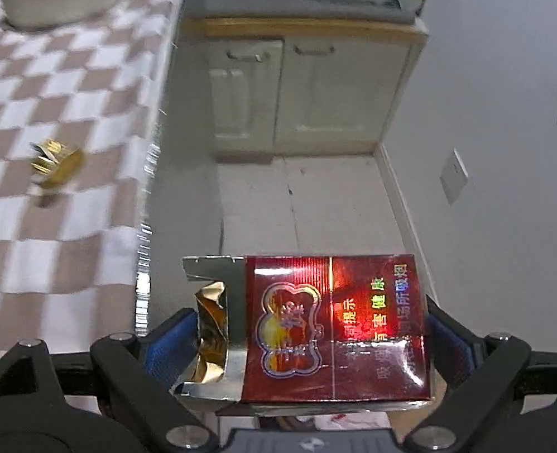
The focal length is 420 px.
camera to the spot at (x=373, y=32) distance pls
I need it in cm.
92.9 centimetres.
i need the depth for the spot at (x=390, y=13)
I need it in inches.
36.2 inches.
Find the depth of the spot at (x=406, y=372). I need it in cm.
11.8 centimetres.
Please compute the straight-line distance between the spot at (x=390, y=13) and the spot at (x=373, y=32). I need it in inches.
3.0 inches.
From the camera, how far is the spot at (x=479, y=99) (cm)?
76.0 centimetres.
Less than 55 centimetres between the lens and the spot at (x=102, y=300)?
Yes.
